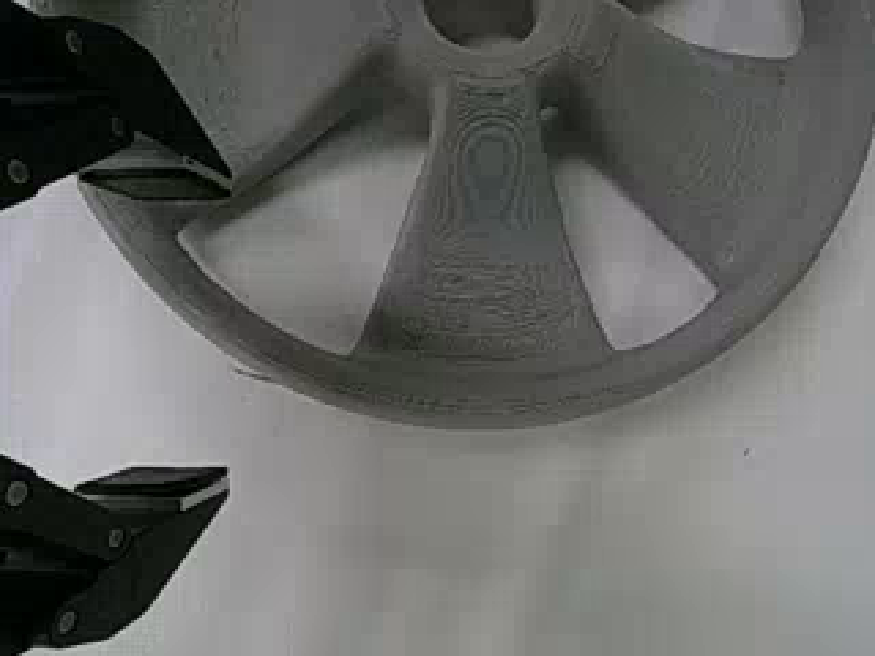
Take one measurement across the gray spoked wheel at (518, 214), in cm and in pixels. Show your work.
True size: about 24.4 cm
Opposite edges: (97, 214), (840, 214)
Apparent size = 840 - 97 = 743 px
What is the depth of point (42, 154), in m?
0.092
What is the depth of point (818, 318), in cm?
24.5
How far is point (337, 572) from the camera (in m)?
0.220
